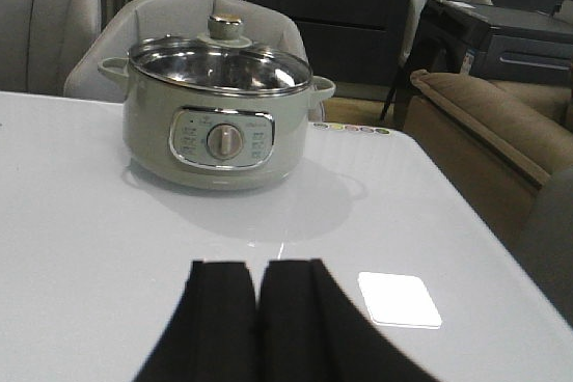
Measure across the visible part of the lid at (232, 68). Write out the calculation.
Real size ≈ 22.4 cm
Edge pixels: (130, 59), (311, 75)
Size in pixels = √((311 − 130)² + (75 − 59)²) = 182 px
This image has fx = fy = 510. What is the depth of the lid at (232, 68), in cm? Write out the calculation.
Distance from the camera = focal length × real size ÷ size in pixels = 510 × 22.4 ÷ 182 = 62.8 cm
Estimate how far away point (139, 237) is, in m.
0.539
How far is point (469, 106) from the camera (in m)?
1.439
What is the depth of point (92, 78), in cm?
91.5
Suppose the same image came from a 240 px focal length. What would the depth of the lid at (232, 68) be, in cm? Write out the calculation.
Distance from the camera = focal length × real size ÷ size in pixels = 240 × 22.4 ÷ 182 = 29.5 cm
